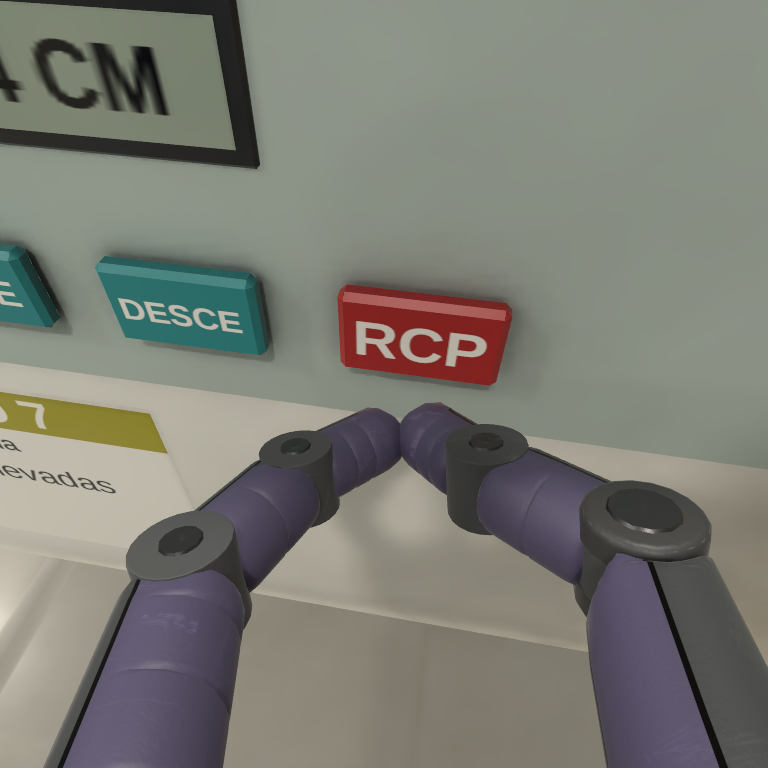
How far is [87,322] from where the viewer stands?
0.618ft

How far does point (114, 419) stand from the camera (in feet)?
0.758

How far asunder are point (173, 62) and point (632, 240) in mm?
116

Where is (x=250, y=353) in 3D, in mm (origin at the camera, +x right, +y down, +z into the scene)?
(-44, -10, 174)

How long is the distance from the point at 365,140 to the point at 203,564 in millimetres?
99

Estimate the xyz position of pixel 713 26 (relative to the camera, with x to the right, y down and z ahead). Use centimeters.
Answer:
(6.2, -6.8, 10.1)

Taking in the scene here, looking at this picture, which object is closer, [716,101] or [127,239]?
[716,101]

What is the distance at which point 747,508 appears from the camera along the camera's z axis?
0.205 m

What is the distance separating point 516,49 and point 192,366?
0.474ft

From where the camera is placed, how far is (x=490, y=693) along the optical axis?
0.761 meters

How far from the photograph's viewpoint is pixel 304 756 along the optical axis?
705mm

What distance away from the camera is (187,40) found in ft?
0.381

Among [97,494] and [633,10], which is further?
[97,494]

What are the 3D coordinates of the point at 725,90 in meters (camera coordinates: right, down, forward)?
(0.069, -0.059, 0.108)

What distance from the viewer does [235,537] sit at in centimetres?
9.1

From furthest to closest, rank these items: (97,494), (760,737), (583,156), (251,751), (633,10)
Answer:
1. (251,751)
2. (97,494)
3. (583,156)
4. (633,10)
5. (760,737)

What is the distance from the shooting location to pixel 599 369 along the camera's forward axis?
0.543ft

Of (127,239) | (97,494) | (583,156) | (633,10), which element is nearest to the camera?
(633,10)

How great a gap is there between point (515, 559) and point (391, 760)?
60.5cm

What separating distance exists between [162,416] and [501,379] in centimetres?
14.1

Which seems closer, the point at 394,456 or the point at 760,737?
the point at 760,737

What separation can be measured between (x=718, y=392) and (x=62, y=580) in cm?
98.3

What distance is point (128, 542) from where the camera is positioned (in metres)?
0.323
